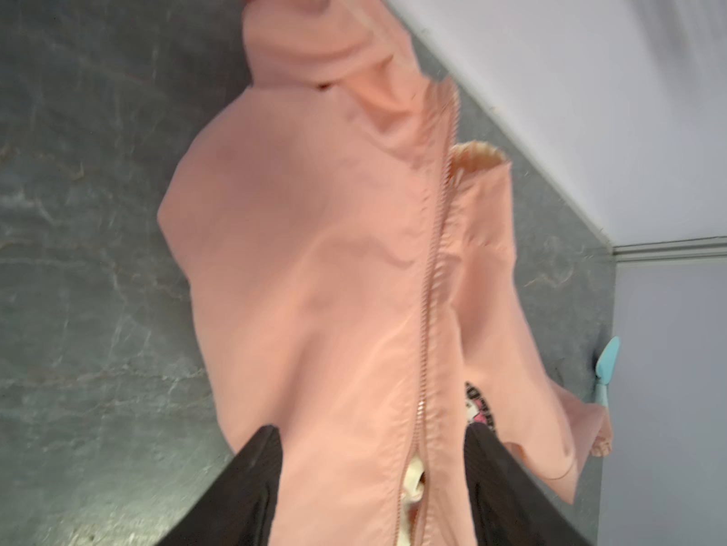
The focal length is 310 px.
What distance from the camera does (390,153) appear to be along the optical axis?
7.58 inches

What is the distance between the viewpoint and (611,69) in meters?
0.370

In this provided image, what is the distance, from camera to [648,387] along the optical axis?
2.065 ft

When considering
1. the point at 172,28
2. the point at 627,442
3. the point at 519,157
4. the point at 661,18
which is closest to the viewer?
the point at 172,28

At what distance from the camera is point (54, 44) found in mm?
183

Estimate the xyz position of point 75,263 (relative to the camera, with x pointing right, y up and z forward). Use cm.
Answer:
(-17.2, 0.5, 18.5)

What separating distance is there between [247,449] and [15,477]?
19.3 cm

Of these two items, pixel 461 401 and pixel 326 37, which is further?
pixel 461 401

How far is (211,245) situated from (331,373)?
0.316 feet

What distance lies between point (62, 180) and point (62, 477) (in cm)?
16.0

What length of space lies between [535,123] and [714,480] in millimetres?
659

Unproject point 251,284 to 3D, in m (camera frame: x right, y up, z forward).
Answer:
(-0.061, -0.006, 0.168)

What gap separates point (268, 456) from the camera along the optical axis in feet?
0.267

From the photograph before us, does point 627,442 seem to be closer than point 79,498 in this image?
No

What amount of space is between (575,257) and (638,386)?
1.051ft

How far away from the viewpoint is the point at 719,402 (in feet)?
1.815

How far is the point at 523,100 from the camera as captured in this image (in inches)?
17.17

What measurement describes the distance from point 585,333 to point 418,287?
21.34 inches

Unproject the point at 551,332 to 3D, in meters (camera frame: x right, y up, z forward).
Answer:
(0.312, -0.092, 0.505)

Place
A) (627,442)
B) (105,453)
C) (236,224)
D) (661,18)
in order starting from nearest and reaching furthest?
(236,224) < (105,453) < (661,18) < (627,442)

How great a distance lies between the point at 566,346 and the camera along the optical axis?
0.535 metres

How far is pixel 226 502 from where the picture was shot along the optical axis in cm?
6.3

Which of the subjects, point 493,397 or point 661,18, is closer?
point 493,397
